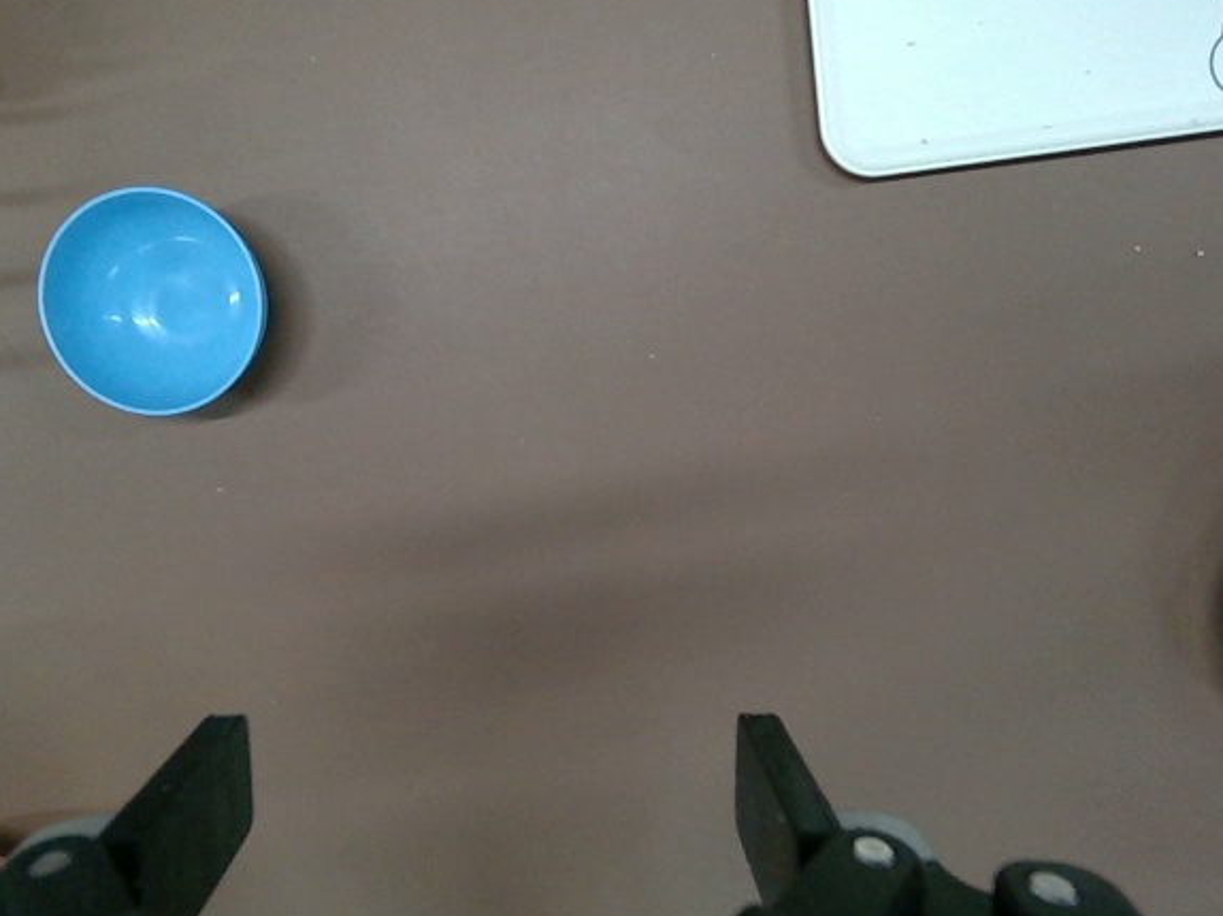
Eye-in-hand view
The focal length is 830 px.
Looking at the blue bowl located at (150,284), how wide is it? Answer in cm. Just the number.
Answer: 13
